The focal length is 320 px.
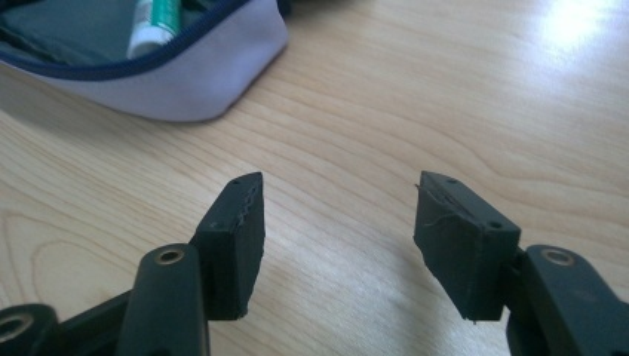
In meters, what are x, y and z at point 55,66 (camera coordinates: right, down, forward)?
(-0.112, -0.049, 0.139)

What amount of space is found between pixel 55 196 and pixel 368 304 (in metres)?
0.144

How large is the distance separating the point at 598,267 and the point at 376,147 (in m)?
0.090

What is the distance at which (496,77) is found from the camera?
6.65 inches

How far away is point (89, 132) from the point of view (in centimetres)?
16.8

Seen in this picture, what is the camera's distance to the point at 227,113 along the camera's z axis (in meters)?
0.168

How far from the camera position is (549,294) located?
0.182 ft

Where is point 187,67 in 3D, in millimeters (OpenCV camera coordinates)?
(-55, -49, 140)

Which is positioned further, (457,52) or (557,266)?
(457,52)

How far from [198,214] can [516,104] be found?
15.7 centimetres

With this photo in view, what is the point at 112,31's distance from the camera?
0.216 metres

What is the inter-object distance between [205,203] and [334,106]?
0.080m

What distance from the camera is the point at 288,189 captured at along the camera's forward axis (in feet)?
0.448

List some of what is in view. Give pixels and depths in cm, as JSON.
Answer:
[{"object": "pouch", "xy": [171, 73], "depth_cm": 13.7}]

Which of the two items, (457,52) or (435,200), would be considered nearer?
(435,200)

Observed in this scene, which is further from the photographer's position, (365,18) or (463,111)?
(365,18)

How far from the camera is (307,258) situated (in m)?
0.118

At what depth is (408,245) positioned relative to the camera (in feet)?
0.387
